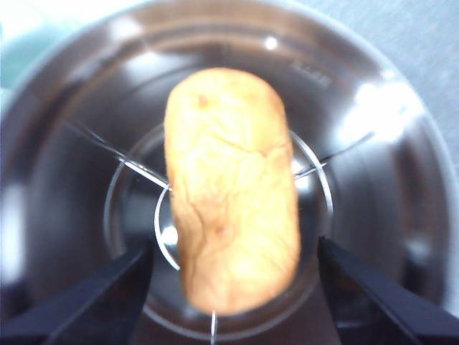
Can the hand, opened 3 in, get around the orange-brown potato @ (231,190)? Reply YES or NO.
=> YES
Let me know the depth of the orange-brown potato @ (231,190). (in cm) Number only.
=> 10.7
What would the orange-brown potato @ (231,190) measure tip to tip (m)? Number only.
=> 0.085
